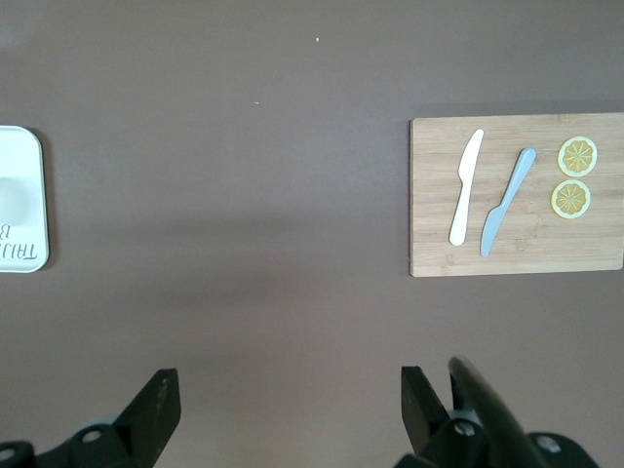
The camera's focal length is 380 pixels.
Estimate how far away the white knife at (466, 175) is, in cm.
56.2
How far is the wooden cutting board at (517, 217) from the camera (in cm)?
57.7
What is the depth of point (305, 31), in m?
0.545
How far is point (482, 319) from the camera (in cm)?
60.5
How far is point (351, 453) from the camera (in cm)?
63.5
